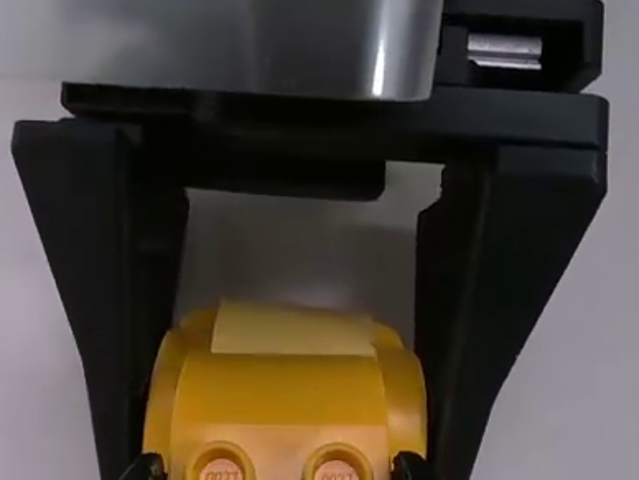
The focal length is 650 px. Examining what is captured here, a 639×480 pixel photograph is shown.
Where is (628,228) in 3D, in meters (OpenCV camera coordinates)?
(0.088, -0.003, 0.192)

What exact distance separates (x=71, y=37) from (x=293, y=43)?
24 millimetres

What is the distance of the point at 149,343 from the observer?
0.418 feet

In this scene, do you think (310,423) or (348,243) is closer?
(310,423)

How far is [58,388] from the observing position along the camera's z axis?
151mm

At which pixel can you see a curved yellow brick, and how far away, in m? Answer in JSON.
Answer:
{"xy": [285, 409], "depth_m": 0.093}

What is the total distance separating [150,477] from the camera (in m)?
0.081

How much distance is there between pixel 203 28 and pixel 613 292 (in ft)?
0.493

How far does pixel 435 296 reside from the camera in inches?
5.58

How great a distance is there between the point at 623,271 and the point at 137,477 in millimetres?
151

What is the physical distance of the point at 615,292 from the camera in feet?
0.592

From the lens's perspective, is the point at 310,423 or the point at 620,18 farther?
the point at 620,18

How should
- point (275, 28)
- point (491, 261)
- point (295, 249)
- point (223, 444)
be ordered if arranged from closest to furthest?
point (275, 28) < point (223, 444) < point (491, 261) < point (295, 249)

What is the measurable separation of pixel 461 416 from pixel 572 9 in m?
0.073

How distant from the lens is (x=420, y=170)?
0.639 ft

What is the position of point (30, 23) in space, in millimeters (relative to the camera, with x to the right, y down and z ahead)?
(-31, -23, 67)

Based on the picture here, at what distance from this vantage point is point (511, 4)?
0.358 ft

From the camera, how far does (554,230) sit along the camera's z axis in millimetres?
105
